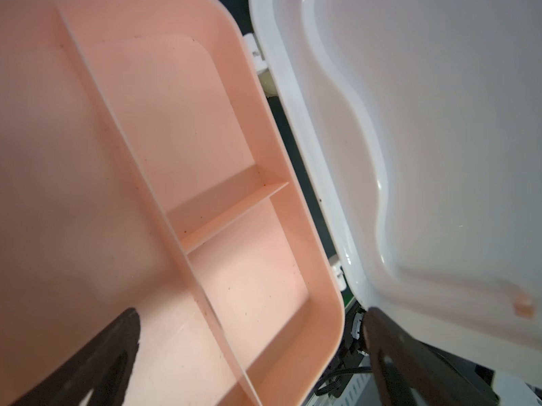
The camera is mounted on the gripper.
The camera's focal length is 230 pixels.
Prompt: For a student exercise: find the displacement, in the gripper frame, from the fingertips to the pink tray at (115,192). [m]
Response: 0.064 meters left; 0.041 meters up; 0.036 meters forward

